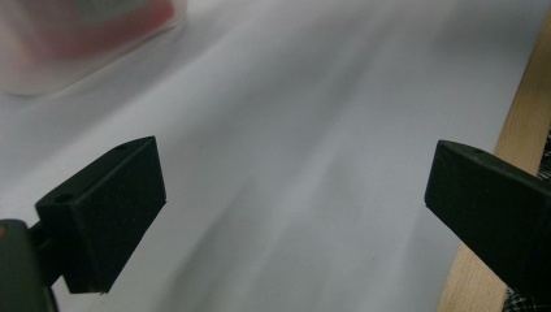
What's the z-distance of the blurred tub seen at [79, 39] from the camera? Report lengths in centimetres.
Roughly 16.1 centimetres from the viewpoint.
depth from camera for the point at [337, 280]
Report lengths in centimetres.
12.0 centimetres from the camera.
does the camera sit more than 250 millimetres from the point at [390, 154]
No
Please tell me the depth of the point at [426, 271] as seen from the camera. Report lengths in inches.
4.8 inches from the camera.
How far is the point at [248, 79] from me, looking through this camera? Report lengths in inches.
Its depth is about 7.1 inches.
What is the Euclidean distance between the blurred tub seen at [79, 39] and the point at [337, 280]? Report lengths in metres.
~0.188 metres
